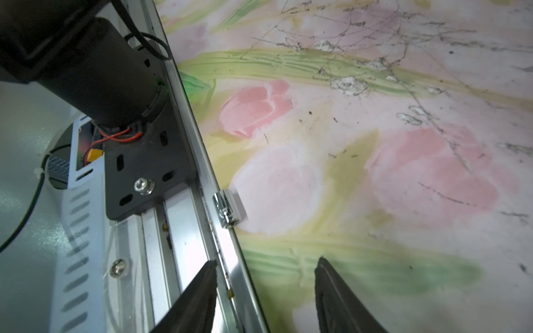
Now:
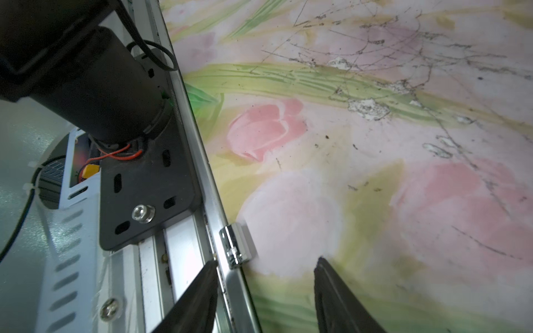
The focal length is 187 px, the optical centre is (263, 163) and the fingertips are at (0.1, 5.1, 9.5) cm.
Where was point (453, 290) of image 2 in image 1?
[416, 235]
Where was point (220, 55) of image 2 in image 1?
[212, 44]
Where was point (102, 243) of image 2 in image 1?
[109, 214]
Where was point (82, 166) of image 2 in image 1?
[86, 151]
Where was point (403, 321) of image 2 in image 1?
[373, 263]
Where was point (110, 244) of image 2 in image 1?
[115, 214]
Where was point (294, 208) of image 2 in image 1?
[280, 176]
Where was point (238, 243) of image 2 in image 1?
[230, 206]
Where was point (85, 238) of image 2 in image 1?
[93, 212]
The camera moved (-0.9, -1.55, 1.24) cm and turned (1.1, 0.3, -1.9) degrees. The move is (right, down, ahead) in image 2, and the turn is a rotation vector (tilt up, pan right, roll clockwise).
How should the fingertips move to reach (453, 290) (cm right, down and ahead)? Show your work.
Same point in image 1: (416, 235)
Lens distortion: small
With the camera's turn undone = (416, 235) rotated by (-1.1, -0.3, 1.9) degrees = (413, 244)
Parallax in y = 244 - 290 = -46 px
Pixels from centre = 244 - 163 = 81 px
Depth = (focal length · move down - pixels from centre · move ahead) / parallax = (187 · (-1.55) - 81 · 1.24) / (-46) = (-289.85 - 100.44) / (-46) = -390.29 / (-46) = 8.5 cm
Right of the camera ≈ 8.6 cm
Down from the camera ≈ 5.4 cm
From the fingertips = (right, down, depth) - fingertips = (8.6, 5.4, 8.5) - (0.1, 5.1, 9.5) = (8.5, 0.3, -1.0) cm
Would closing now pinch that exact spot? no
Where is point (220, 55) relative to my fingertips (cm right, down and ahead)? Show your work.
Same point in image 1: (212, 44)
Lens distortion: small
With the camera's turn undone = (212, 44) rotated by (-1.1, -0.3, 1.9) degrees = (215, 47)
Parallax in y = 47 - 55 = -8 px, too small to triangulate
Depth ≈ 20.7 cm
Right of the camera ≈ -4.8 cm
Down from the camera ≈ -11.2 cm
From the fingertips = (right, down, depth) - fingertips = (-4.8, -11.2, 20.7) - (0.1, 5.1, 9.5) = (-4.9, -16.3, 11.2) cm
Would closing now pinch that exact spot? no
